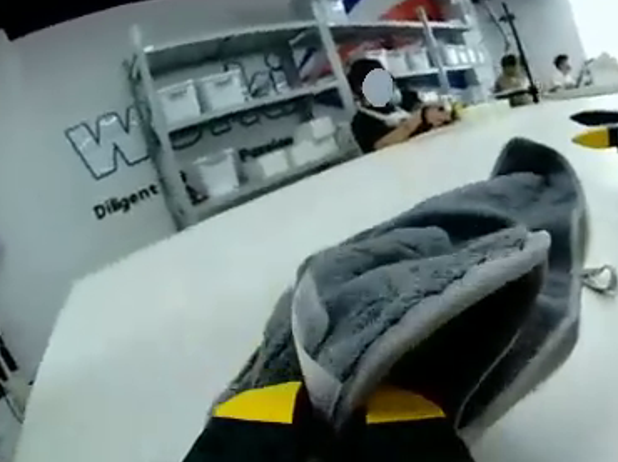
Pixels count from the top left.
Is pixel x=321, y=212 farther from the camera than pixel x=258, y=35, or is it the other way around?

pixel x=258, y=35

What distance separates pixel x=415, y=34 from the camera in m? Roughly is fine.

about 3.7 m

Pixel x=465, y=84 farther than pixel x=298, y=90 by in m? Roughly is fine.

about 1.9 m

